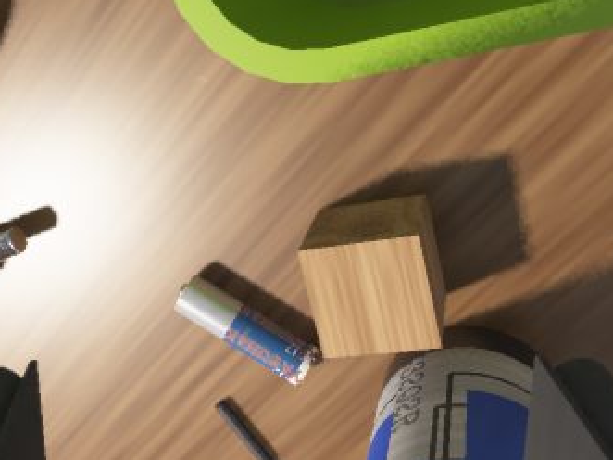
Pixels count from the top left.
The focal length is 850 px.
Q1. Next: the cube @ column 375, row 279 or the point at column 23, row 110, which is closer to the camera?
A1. the cube @ column 375, row 279

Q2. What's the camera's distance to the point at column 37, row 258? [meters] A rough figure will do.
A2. 0.31 meters

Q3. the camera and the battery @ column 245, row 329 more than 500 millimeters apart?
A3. no

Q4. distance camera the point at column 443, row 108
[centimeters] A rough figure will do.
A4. 26 centimeters

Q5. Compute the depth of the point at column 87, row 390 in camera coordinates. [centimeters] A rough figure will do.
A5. 33 centimeters

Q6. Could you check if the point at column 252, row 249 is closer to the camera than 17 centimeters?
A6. no

